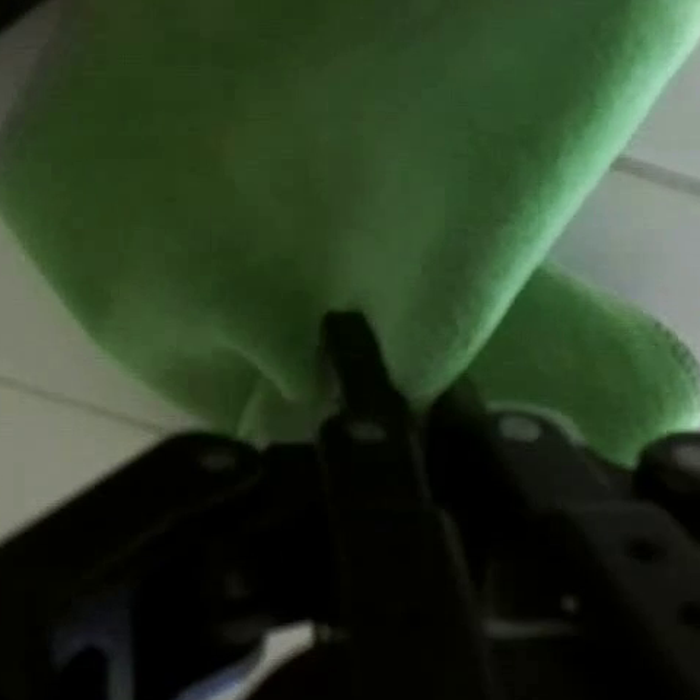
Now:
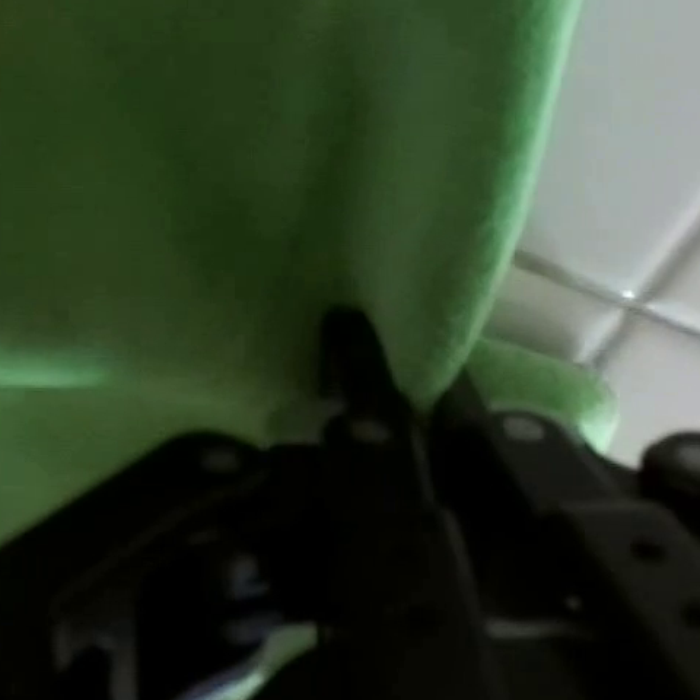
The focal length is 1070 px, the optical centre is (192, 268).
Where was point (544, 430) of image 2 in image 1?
on the gripper
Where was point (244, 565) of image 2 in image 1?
on the gripper
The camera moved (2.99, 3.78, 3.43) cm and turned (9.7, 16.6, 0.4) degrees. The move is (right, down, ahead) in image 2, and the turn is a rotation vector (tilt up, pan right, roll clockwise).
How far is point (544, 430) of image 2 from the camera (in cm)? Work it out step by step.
Same point in image 1: it moves with the camera, so can't triangulate
Depth ≈ 12.8 cm
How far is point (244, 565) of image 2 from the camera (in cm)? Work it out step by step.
Same point in image 1: it moves with the camera, so can't triangulate
Depth ≈ 12.1 cm
